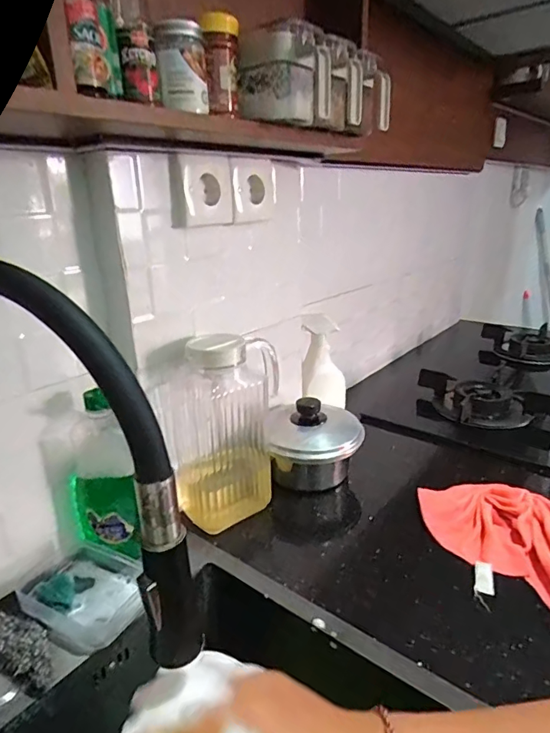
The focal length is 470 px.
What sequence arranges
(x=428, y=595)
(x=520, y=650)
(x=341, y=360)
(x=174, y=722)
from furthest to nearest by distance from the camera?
1. (x=341, y=360)
2. (x=428, y=595)
3. (x=520, y=650)
4. (x=174, y=722)

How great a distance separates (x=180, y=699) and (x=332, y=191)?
2.763ft

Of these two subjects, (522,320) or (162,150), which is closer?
(162,150)

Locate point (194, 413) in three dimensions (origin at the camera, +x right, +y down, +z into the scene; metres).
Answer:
(-0.112, 0.066, 0.655)

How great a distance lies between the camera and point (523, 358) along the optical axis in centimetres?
126.9

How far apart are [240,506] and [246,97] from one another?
1.672ft

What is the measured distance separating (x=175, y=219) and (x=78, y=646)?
482 millimetres

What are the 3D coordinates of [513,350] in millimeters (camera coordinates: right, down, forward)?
(639, -44, 1269)

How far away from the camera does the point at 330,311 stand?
3.325ft

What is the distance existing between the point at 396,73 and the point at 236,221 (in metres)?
0.683

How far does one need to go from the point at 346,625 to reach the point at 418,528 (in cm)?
19.7

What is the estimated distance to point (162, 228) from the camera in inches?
22.42

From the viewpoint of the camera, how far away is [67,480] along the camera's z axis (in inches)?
22.86

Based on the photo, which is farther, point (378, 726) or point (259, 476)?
point (259, 476)

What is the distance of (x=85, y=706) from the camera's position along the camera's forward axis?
48.2 cm

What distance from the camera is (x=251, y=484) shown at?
26.42 inches

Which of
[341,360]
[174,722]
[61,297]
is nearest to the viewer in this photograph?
[61,297]

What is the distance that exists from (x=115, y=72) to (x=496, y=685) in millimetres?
652

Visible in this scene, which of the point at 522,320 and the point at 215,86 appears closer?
the point at 215,86

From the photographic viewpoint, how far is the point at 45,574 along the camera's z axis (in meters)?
0.551

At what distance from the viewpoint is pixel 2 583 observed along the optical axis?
1.769 feet

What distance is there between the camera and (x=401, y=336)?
1.380 metres

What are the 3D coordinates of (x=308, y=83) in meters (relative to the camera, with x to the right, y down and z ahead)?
(0.036, -0.308, 0.511)
